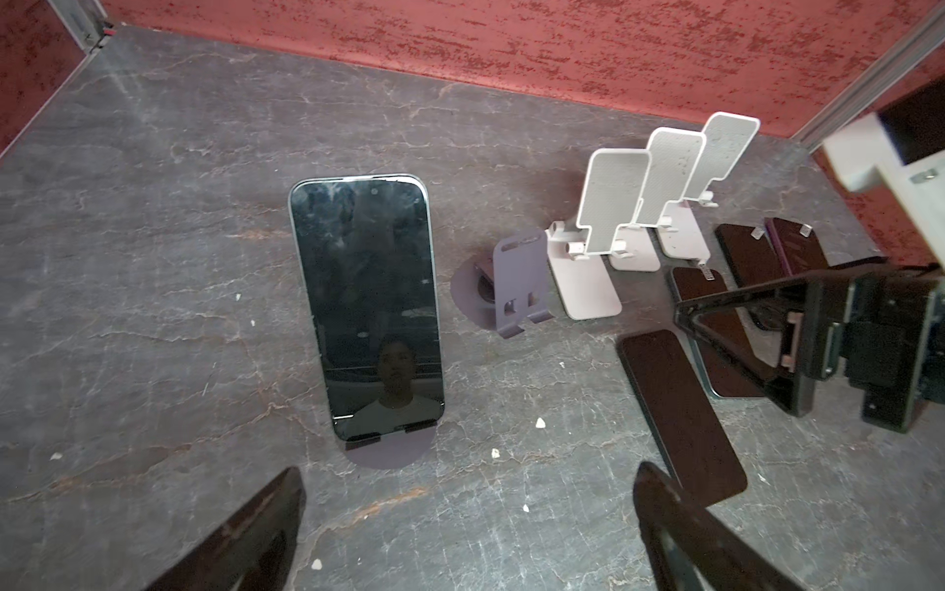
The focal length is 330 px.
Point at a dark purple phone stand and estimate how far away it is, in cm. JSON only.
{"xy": [380, 456], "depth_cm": 26.1}
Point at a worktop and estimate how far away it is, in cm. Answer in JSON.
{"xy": [153, 256], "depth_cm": 30.1}
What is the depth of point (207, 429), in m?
0.248
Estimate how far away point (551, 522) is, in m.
0.261
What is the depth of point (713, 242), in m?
0.454
